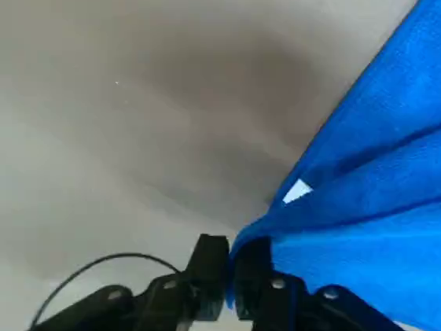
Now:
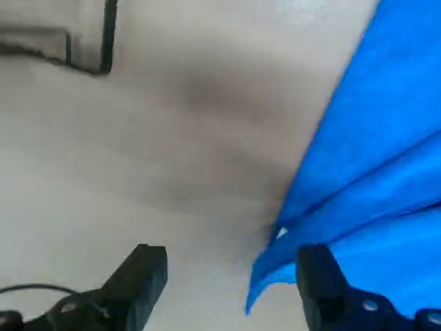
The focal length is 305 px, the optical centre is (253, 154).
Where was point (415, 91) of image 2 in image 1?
out of view
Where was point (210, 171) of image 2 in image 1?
[215, 80]
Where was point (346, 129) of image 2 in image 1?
[432, 47]
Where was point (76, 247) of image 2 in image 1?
[17, 158]
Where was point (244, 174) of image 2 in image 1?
[264, 92]
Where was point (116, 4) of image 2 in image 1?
out of view
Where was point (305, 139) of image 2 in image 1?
[366, 53]
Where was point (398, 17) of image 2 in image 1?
out of view
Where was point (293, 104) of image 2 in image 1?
out of view
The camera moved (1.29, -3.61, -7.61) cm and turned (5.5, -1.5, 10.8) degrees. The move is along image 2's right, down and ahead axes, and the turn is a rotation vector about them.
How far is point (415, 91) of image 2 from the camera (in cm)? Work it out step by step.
In image 1: out of view, so can't triangulate
Estimated depth: about 21.4 cm
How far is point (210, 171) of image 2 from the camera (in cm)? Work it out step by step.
In image 1: (215, 80)
Lens distortion: small
Without the rotation = (215, 80) rotated by (-5.5, 1.5, -10.8) degrees = (213, 118)
Disparity in y = 118 - 171 = -53 px
Pixels from centre = 118 - 154 = -36 px
Depth = (focal length * move down - pixels from centre * move ahead) / disparity = (305 * (-3.61) - (-36) * (-7.61)) / (-53) = (-1101.05 - 273.96) / (-53) = -1375.01 / (-53) = 25.9 cm
